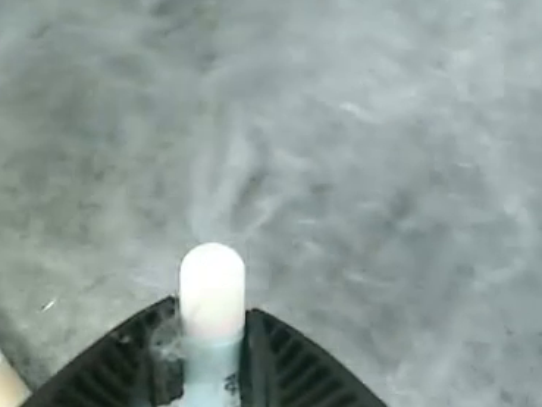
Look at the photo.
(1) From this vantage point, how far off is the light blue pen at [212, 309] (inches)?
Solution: ~4.7 inches
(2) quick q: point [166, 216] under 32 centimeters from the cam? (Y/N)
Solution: Y
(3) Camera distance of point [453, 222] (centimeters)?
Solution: ~15.6 centimeters
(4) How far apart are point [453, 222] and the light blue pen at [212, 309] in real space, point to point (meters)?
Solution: ~0.066 meters
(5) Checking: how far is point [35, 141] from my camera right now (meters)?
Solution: ~0.145 meters
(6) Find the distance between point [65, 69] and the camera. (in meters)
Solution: ~0.142 meters
